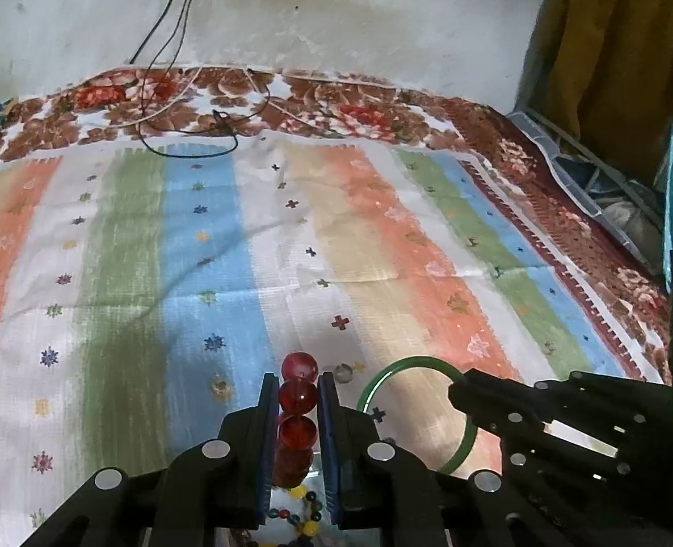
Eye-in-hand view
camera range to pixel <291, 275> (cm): 43.0
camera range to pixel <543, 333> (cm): 49.1
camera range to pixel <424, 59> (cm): 95.9
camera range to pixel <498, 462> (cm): 31.5
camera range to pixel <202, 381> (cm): 30.9
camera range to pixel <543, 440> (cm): 12.0
